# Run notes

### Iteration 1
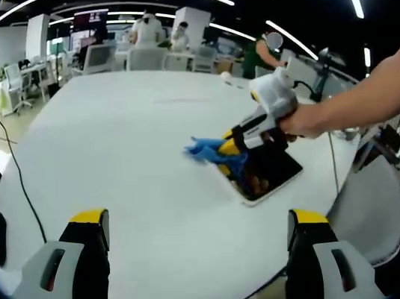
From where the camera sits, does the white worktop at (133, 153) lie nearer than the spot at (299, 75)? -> yes
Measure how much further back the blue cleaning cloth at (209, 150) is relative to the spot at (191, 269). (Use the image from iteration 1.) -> Estimated 155 mm.
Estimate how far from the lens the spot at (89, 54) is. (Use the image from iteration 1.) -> Looks like 1249 mm.

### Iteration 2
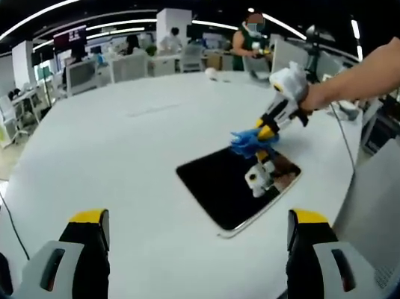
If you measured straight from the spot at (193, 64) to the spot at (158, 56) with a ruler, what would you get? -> approx 727 mm
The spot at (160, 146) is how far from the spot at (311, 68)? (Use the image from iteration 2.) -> Just about 2273 mm.
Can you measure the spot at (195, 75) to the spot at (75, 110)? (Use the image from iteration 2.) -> ~832 mm
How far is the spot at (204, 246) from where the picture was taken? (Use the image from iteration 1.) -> Approximately 183 mm.
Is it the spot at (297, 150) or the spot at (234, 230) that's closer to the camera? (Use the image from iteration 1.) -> It's the spot at (234, 230).
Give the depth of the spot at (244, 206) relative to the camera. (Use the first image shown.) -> Estimated at 247 mm.
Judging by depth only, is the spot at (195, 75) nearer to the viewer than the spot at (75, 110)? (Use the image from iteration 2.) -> no
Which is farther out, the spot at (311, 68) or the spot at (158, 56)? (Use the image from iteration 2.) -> The spot at (158, 56) is the more distant one.
